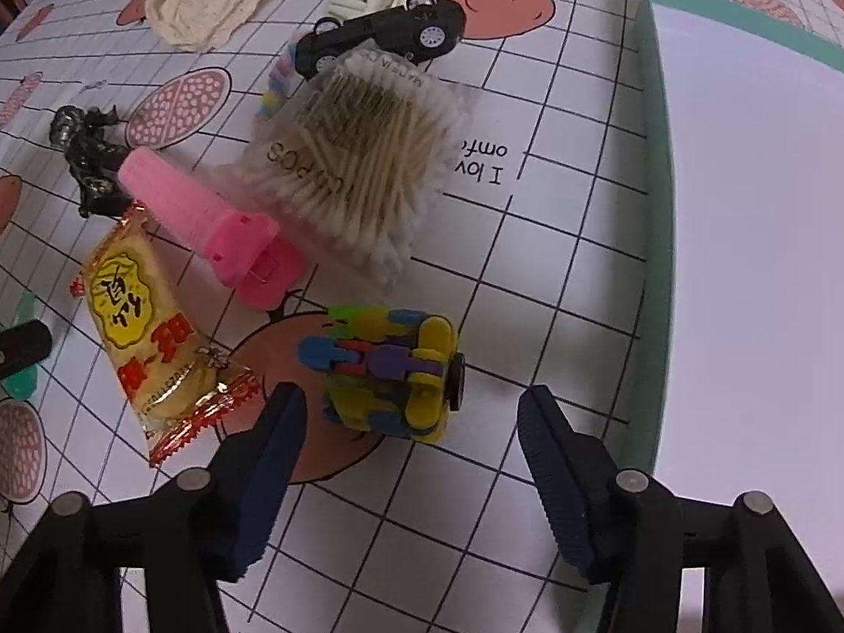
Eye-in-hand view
If the yellow snack packet were picked up and set down at the black toy car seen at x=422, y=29, it would have traveled across the image to the right.
To reach the yellow snack packet, the multicoloured block toy would have to move horizontally in the image, toward the left.
The yellow snack packet is the target; the vertical direction the black toy car needs to travel in the image is down.
In this shot, the vertical image direction of the multicoloured block toy with respect to the black toy car is down.
